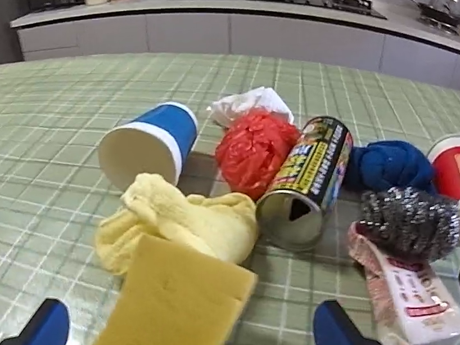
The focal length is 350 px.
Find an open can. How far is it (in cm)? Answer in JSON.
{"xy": [303, 182], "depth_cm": 22.4}
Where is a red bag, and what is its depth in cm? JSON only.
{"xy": [253, 154], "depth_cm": 27.6}
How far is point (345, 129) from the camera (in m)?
0.283
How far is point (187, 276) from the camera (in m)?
0.164
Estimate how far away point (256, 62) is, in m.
0.550
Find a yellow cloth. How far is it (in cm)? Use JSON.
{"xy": [180, 222], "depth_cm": 20.1}
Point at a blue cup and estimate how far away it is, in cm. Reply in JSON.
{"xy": [152, 148], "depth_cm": 26.5}
